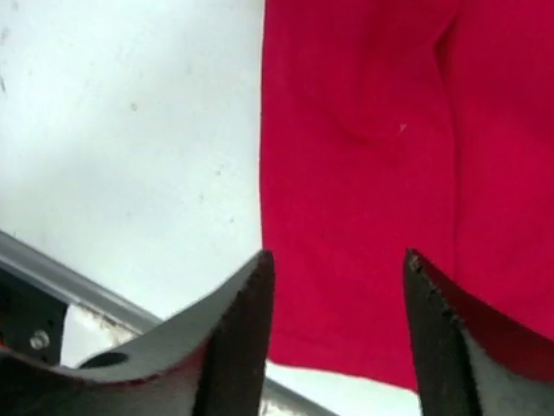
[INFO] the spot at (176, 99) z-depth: 31 cm
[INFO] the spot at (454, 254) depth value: 28 cm
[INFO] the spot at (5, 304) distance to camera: 42 cm
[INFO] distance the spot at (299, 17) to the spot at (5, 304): 32 cm
